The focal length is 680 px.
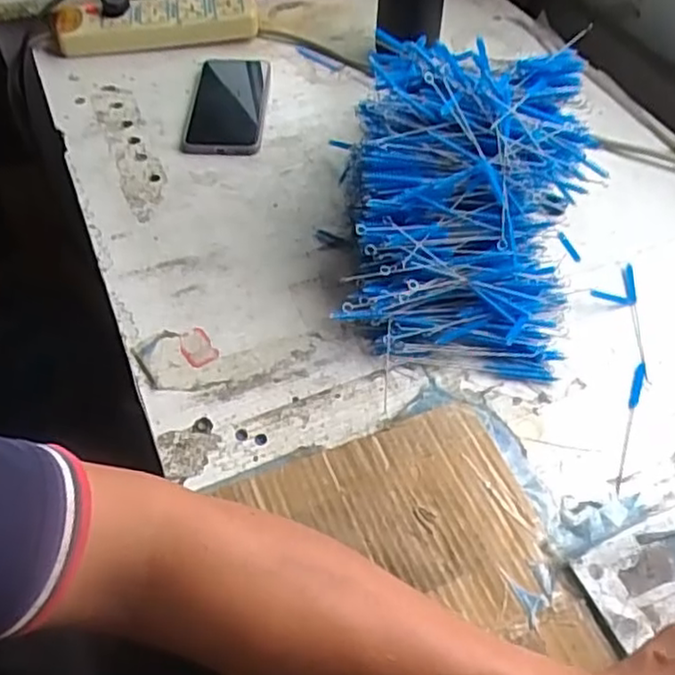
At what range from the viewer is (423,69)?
0.561 m

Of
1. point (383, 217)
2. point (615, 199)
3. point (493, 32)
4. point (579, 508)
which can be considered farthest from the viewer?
point (493, 32)

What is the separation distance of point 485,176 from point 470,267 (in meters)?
0.070

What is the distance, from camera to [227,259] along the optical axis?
598 mm

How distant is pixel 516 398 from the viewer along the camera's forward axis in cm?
51.3

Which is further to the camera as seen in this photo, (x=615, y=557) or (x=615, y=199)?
(x=615, y=199)

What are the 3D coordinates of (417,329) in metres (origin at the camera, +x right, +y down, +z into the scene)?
(0.061, -0.006, 0.524)

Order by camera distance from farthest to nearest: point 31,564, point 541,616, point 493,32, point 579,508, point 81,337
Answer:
1. point 81,337
2. point 493,32
3. point 579,508
4. point 541,616
5. point 31,564

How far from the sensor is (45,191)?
4.019 ft

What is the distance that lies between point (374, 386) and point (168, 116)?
39.9 cm

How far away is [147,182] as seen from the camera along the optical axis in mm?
670

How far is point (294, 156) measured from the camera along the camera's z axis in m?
0.695

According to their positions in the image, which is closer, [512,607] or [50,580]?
[50,580]

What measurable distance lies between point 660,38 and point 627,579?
712 millimetres

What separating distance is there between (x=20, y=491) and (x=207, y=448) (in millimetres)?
206

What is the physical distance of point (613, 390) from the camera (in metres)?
0.519

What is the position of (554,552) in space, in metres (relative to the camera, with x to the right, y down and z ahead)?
(0.138, 0.137, 0.434)

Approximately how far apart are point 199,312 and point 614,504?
0.342m

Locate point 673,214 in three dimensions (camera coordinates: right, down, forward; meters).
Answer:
(0.325, -0.119, 0.661)

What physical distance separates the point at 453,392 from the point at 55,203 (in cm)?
97.7

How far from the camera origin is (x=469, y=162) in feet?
1.723

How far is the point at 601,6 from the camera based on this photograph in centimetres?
91.2

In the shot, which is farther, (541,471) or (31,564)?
(541,471)
